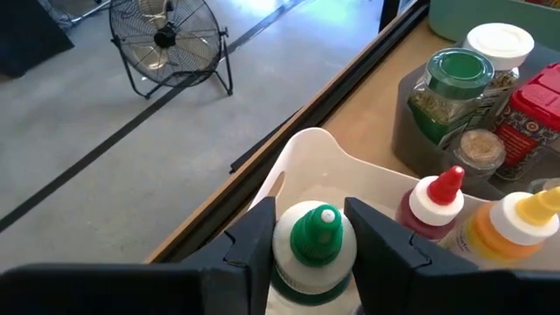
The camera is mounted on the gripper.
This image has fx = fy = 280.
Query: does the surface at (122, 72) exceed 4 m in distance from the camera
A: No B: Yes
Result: A
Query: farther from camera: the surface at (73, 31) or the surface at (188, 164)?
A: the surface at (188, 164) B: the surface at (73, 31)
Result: B
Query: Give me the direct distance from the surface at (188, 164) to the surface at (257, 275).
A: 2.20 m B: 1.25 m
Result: B
